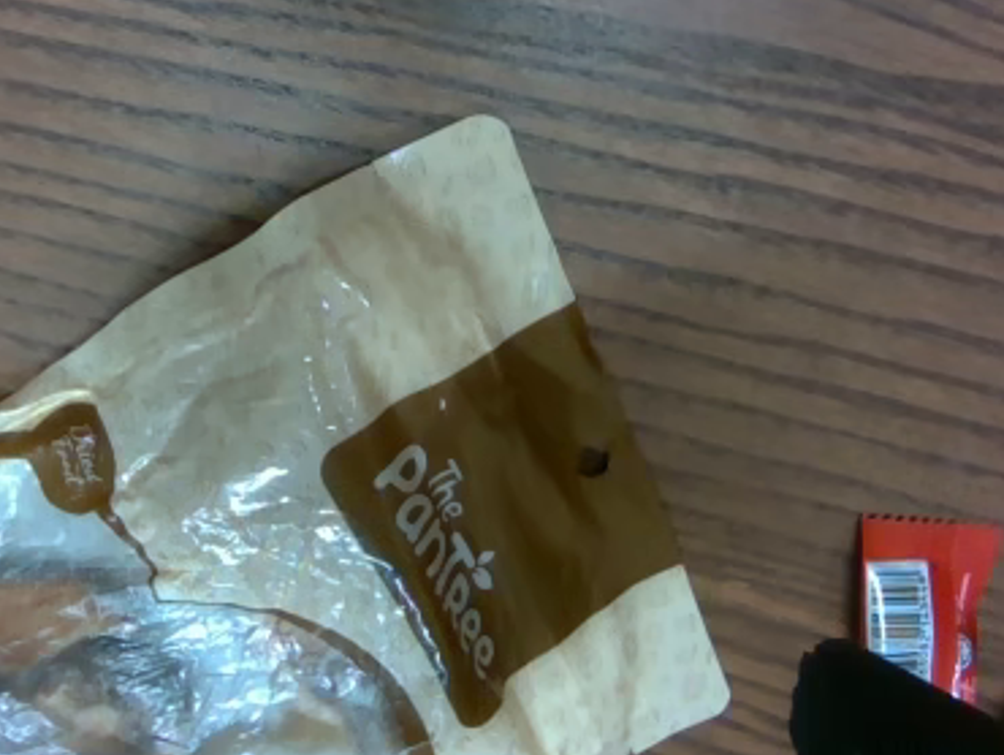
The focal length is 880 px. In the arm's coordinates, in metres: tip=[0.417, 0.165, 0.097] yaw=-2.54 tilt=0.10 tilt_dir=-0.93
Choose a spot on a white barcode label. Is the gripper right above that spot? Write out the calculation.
White barcode label: at (902, 593)
Spot straight below the gripper: (381, 406)
Offset right in the picture ≈ 0.118 m
Offset up in the picture ≈ -0.051 m
Picture right, in the arm's axes = (cos(yaw), sin(yaw)) = (cos(-2.54), sin(-2.54)) = (-0.824, -0.566)
Picture up, in the arm's axes = (-sin(yaw), cos(yaw)) = (0.566, -0.824)
Move = offset right × picture right + offset up × picture up = 0.118 × (-0.824, -0.566) + (-0.051) × (0.566, -0.824) = (-0.126, -0.025) m
Goal = tip + move = (0.417, 0.165) + (-0.126, -0.025) = (0.291, 0.140) m
Length of the move = √((-0.126)² + (-0.025)²) = 0.128 m
Lined up (within 0.02 m)? 0.128 ≥ 0.02, so no
